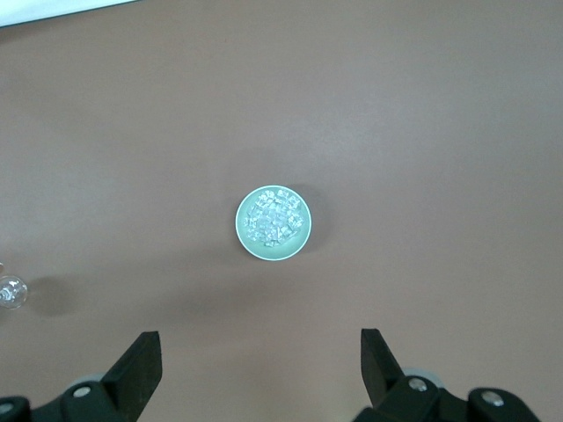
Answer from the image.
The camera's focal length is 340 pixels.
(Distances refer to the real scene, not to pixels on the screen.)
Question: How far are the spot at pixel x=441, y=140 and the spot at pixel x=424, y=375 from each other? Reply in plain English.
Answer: Approximately 0.461m.

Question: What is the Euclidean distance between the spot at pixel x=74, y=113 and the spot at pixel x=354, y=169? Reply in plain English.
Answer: Around 0.547m.

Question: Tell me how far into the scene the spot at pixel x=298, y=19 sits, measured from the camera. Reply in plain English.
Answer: I'd say 0.619m.

